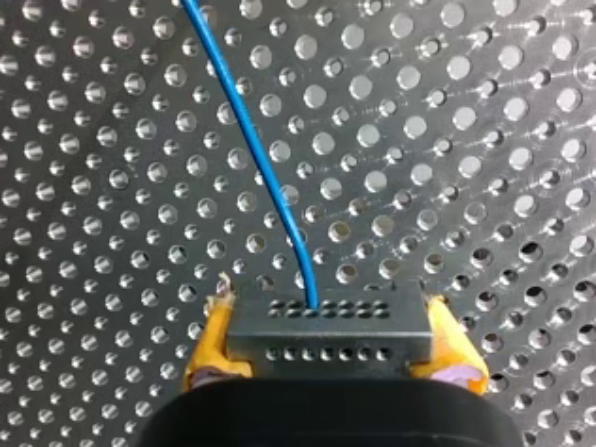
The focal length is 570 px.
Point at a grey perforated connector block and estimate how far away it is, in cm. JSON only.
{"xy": [357, 338], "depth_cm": 11.1}
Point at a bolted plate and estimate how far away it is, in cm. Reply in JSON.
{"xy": [487, 129], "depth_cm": 23.4}
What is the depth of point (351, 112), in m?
0.242
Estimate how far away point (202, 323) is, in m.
0.282
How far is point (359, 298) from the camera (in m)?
0.123
